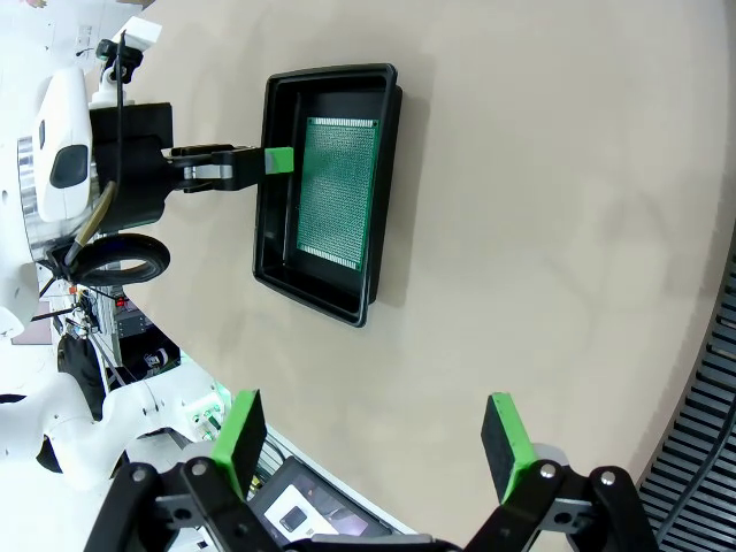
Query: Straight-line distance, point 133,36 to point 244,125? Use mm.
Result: They're about 205 mm apart.
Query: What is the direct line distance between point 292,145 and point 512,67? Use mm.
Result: Around 205 mm, point to point.
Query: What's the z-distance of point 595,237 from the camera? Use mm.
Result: Looks like 210 mm.
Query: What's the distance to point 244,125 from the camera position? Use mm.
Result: Somewhere near 405 mm.
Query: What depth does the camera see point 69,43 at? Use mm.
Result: 2097 mm or so.
